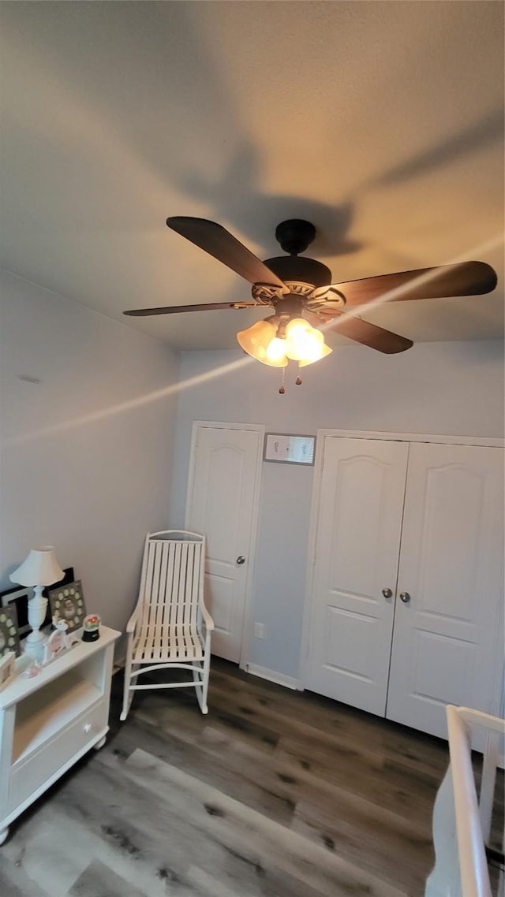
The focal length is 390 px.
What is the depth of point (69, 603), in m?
2.299
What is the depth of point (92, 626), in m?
2.201
